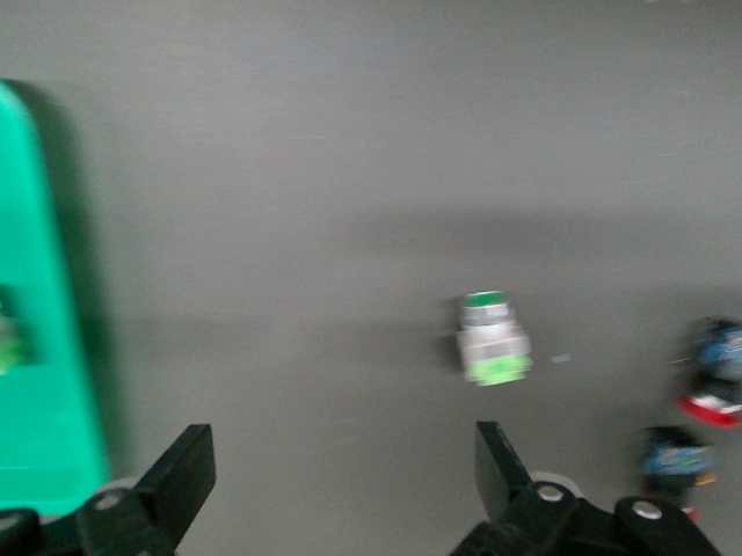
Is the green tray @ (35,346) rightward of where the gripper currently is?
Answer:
no
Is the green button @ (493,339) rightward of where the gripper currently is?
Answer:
yes
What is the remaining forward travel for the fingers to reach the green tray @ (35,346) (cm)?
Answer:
around 17.9 centimetres
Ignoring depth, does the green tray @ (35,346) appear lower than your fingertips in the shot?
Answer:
no
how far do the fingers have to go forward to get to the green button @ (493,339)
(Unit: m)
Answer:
around 0.155 metres
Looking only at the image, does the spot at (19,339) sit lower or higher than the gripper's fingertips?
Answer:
higher
